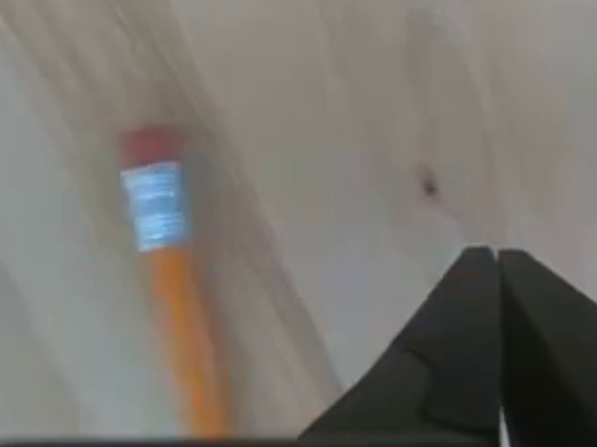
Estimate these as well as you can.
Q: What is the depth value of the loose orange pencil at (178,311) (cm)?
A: about 14.6 centimetres
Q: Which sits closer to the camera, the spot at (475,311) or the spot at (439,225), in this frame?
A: the spot at (475,311)
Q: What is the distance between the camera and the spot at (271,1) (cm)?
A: about 12.8 centimetres
